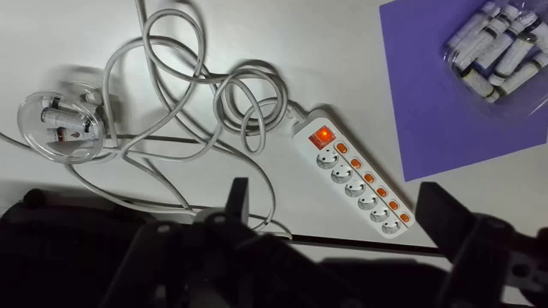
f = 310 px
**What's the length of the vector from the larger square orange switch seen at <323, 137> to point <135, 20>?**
It comes to 33 centimeters.

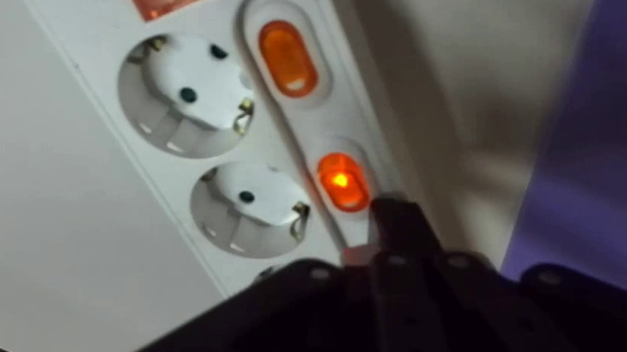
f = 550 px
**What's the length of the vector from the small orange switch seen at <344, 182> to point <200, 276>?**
It comes to 11 centimeters.

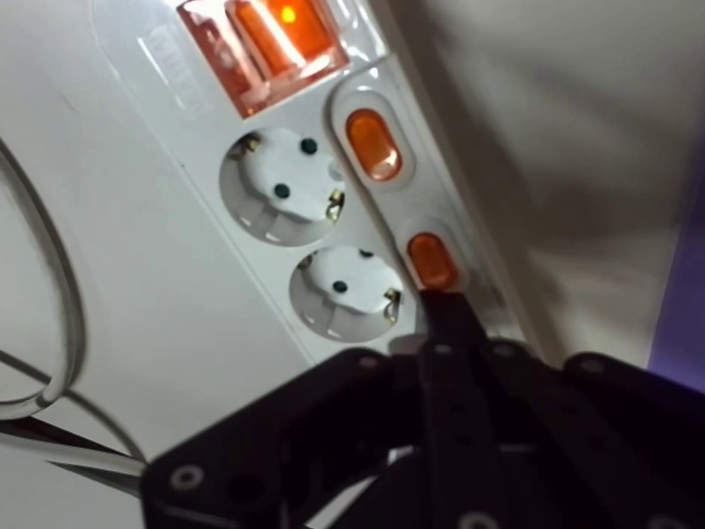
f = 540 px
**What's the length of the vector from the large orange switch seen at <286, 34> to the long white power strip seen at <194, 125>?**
It comes to 4 centimeters.

